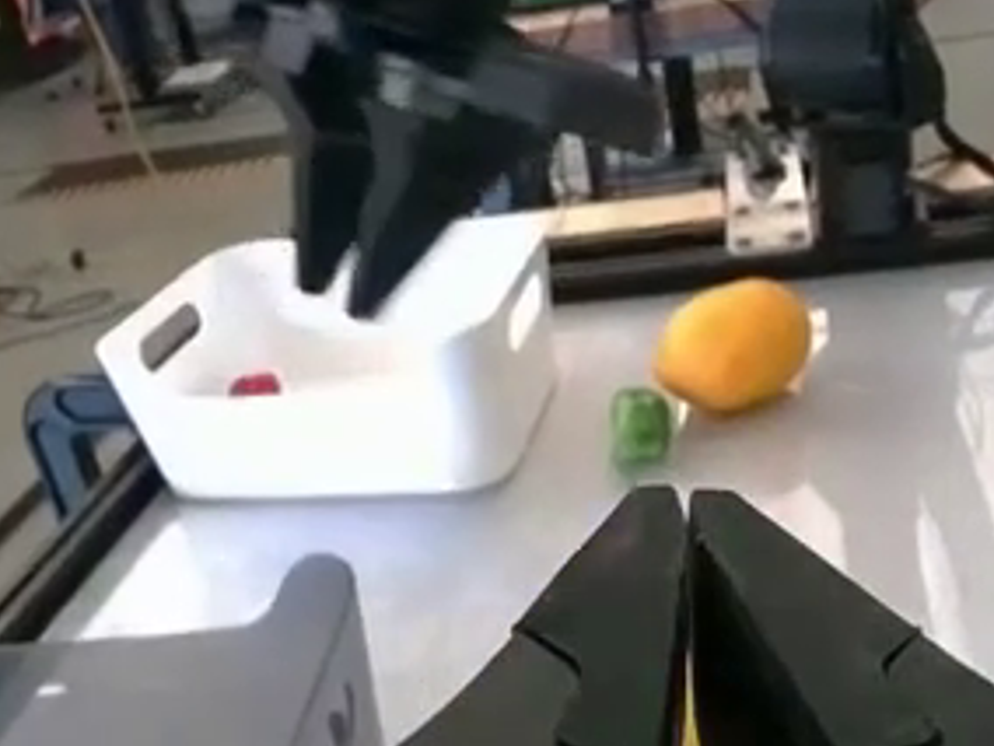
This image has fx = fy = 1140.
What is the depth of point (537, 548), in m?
0.462
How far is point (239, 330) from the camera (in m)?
0.616
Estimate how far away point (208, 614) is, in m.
0.458
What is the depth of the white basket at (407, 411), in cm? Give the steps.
Actual span ≈ 20.1 cm
Edges: (117, 392), (552, 346)
Apparent span = √((552 - 117)² + (392 - 346)²) = 437 px
Depth = focal length · actual span / apparent span = 1140 · 20.1 / 437 = 52.4 cm
